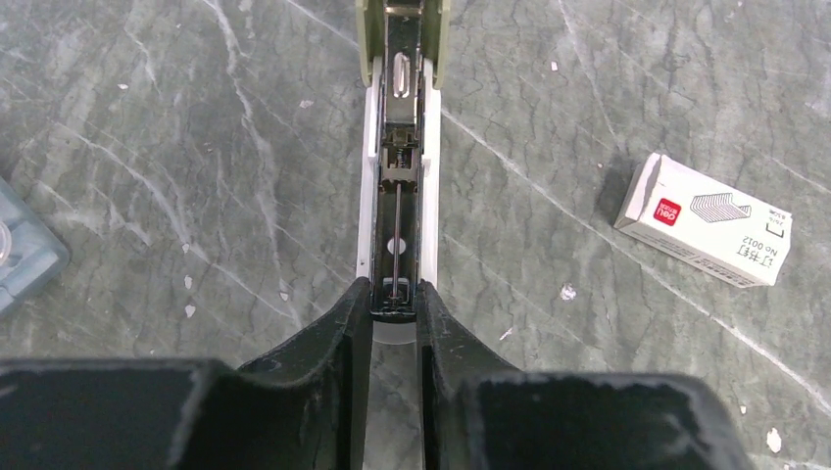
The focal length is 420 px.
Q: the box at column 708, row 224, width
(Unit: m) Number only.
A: 0.032
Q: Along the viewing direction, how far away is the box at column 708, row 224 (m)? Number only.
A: 0.155
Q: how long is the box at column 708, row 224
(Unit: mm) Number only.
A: 60
